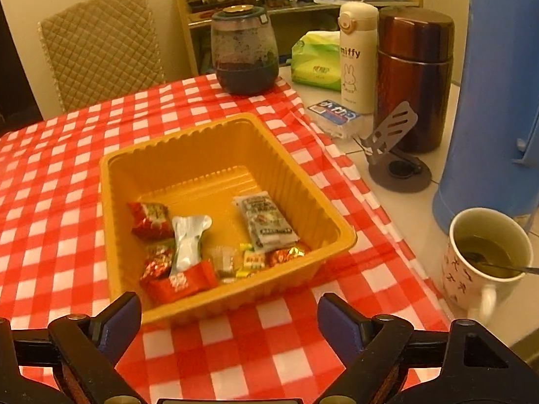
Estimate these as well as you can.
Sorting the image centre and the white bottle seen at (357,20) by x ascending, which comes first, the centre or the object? the centre
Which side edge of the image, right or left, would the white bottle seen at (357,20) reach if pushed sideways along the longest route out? left
